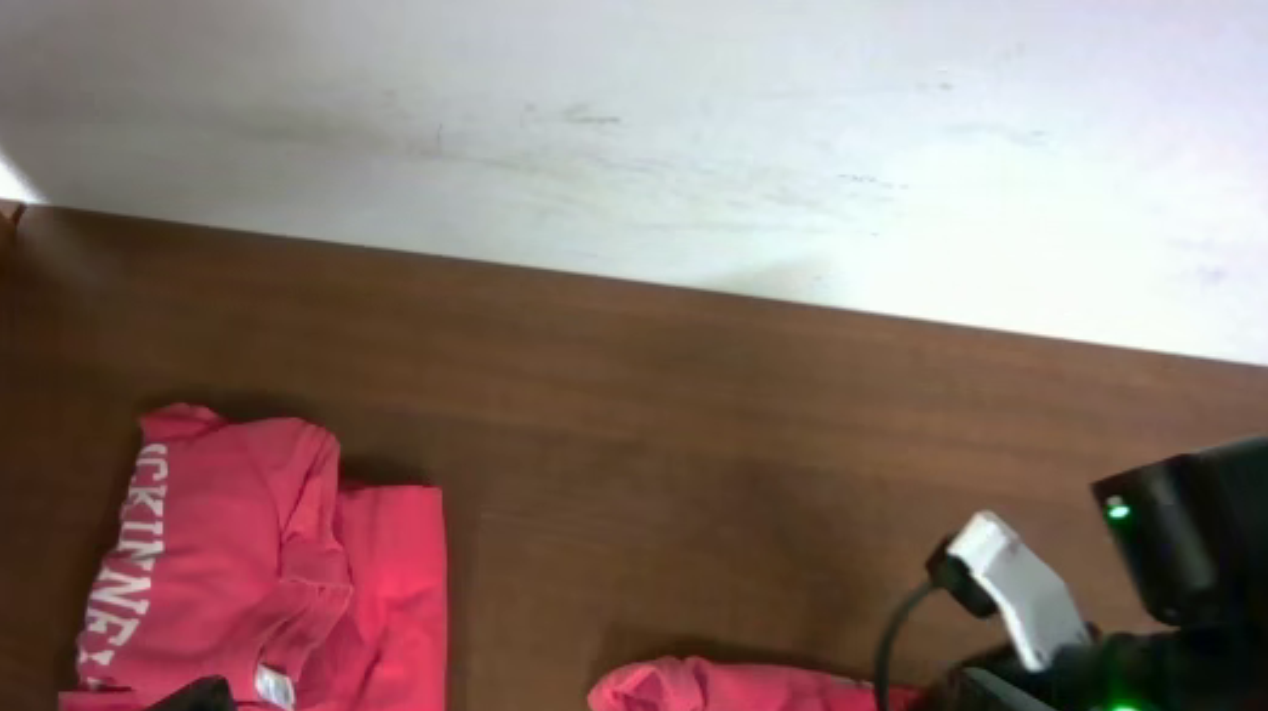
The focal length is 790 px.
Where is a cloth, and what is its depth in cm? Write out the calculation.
Position in the image: (270, 581)
Edge pixels: (100, 569), (442, 588)
Span in pixels = sqrt((442 - 100)^2 + (588 - 569)^2) = 343 px
Physical span ≈ 21.7 cm
Distance = focal length * physical span / span in pixels = 790 * 21.7 / 343 = 50.0 cm
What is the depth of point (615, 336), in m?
0.653
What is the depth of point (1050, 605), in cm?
39.6
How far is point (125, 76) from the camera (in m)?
0.560
